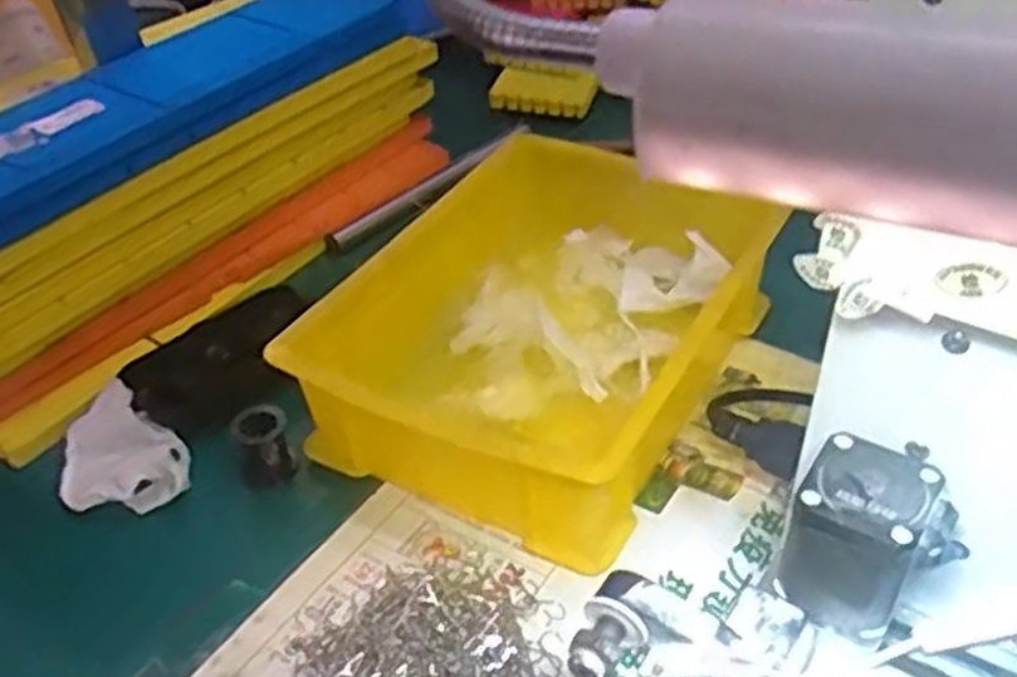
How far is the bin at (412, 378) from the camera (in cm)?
50.2
